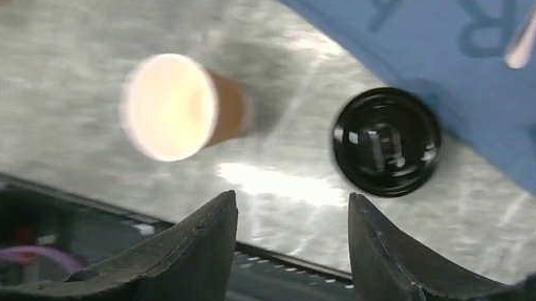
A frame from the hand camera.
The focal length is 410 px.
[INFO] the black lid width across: 88 millimetres
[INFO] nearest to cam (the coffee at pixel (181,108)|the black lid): the black lid
